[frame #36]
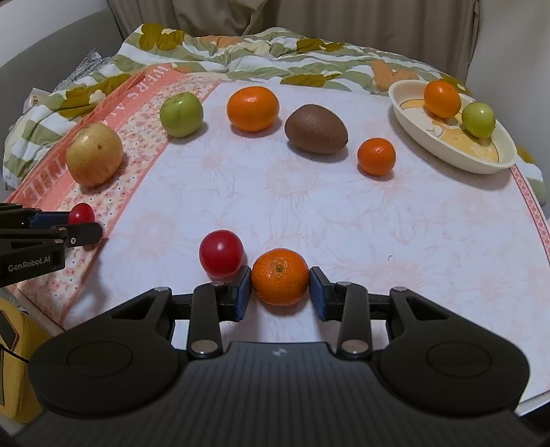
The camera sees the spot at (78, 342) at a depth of five centimetres.
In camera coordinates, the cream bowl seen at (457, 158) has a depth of twenty-two centimetres.
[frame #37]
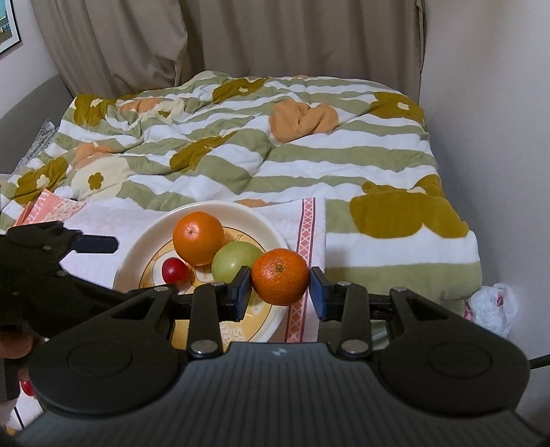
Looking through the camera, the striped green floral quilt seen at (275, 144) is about seventy-three centimetres away.
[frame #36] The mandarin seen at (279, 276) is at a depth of thirteen centimetres.
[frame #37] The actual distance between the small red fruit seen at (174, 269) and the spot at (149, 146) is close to seventy-one centimetres.
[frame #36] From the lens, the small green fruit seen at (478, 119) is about twenty-five centimetres away.
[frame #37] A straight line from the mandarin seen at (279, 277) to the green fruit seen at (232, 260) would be eleven centimetres long.
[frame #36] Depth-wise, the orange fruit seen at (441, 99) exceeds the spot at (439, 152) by five centimetres.
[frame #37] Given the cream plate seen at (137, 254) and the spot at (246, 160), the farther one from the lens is the spot at (246, 160).
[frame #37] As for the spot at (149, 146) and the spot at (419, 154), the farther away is the spot at (149, 146).
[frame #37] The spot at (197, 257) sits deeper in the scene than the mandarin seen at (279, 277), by thirteen centimetres.
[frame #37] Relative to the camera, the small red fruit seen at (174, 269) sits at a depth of twenty-five centimetres.
